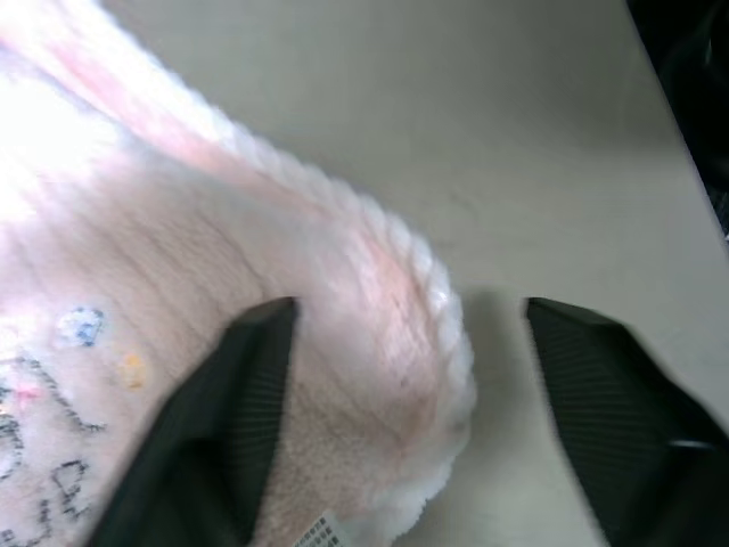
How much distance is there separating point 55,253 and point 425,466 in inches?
3.93

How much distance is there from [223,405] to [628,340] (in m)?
0.064

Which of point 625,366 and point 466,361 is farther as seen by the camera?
point 466,361

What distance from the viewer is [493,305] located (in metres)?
0.110

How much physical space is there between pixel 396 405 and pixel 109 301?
7.0cm

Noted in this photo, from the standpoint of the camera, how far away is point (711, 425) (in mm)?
61

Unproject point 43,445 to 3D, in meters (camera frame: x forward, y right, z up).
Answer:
(0.097, -0.070, -0.037)

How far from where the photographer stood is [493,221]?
12.0 cm

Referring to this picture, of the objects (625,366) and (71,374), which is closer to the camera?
(625,366)

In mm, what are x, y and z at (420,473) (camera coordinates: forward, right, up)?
(94, 12, -42)

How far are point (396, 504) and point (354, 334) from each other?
36 mm

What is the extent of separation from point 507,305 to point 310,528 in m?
0.066

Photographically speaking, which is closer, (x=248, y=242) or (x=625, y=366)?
(x=625, y=366)

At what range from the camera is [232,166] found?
0.370 ft

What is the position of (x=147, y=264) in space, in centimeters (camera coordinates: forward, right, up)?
(10.6, -5.1, 0.2)

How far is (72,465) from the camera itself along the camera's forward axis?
9.6 cm

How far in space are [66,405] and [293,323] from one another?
0.191ft

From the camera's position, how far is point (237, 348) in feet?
0.234

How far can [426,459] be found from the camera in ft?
0.312

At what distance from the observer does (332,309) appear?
10.4 cm

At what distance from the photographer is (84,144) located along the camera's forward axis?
117 millimetres
